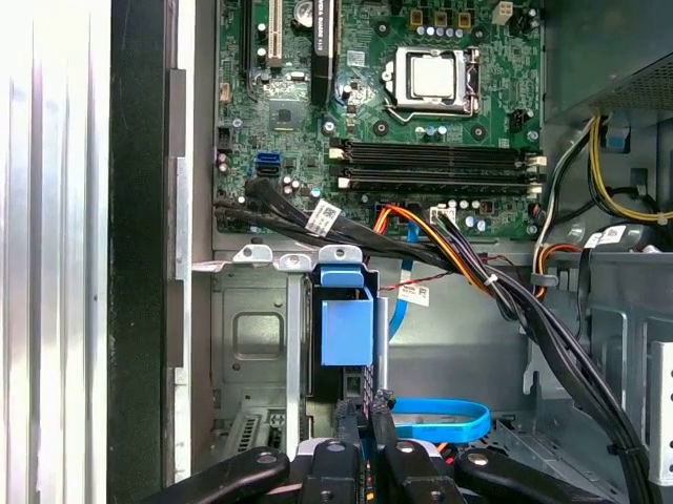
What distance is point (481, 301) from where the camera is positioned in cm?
33.6

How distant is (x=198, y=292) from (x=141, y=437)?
133mm

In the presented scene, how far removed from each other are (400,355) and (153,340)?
0.735 feet

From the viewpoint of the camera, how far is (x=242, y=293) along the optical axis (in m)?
0.315

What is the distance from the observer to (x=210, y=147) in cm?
28.5

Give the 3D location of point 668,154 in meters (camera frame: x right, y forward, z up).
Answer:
(0.268, 0.332, 0.083)

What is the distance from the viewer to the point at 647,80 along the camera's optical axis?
0.248 m

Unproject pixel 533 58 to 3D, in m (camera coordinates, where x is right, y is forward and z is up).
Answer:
(0.154, 0.319, 0.155)

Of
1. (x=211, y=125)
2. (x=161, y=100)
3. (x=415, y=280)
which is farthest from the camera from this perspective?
(x=211, y=125)

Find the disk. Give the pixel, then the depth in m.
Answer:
(346, 330), 0.166 m

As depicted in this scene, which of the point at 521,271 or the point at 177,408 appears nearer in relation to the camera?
the point at 177,408

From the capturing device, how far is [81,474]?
0.311m

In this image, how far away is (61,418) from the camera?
12.20 inches

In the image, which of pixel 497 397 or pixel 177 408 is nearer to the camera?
pixel 177 408

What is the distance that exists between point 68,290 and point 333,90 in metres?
0.247

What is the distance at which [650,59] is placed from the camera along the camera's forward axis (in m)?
0.228

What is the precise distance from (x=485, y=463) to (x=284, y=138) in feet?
0.831

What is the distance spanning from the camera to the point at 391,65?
1.012 ft
